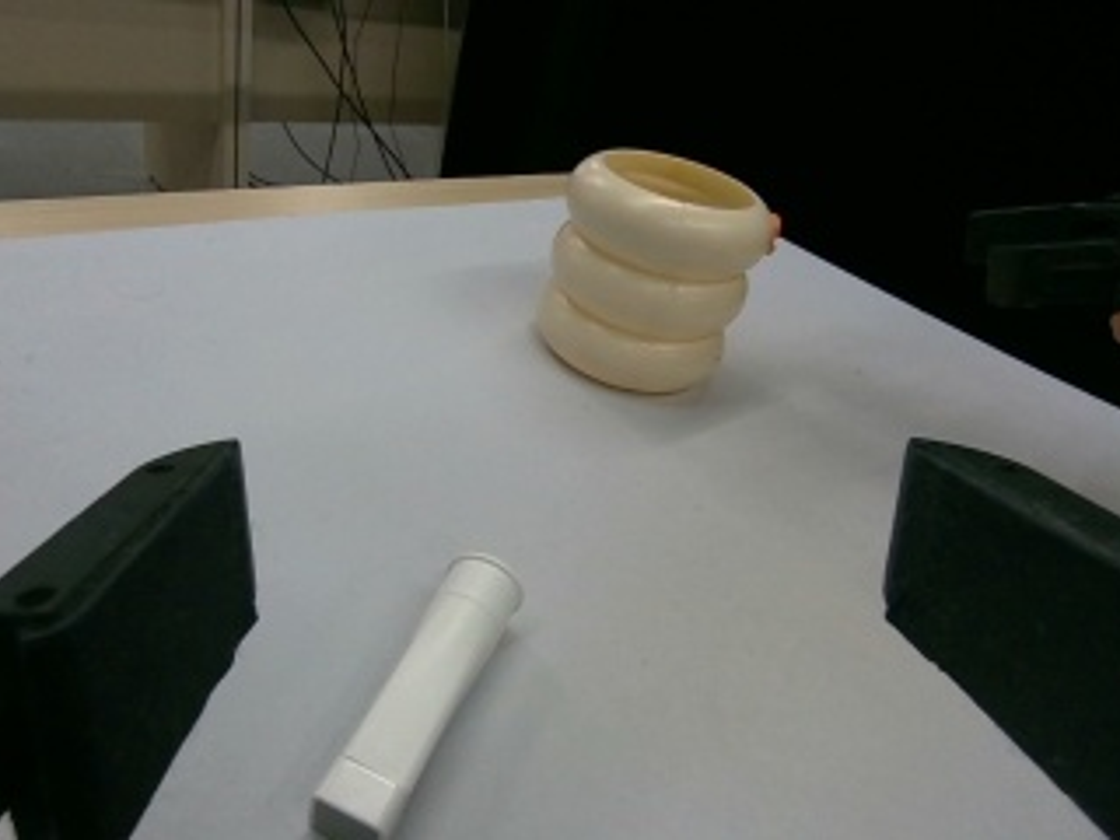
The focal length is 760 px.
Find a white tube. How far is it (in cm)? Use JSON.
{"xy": [425, 694], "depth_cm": 20.6}
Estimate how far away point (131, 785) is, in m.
0.07
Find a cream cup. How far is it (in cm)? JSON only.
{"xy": [652, 267], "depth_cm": 35.6}
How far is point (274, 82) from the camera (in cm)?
173.0
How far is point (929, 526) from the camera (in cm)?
8.9
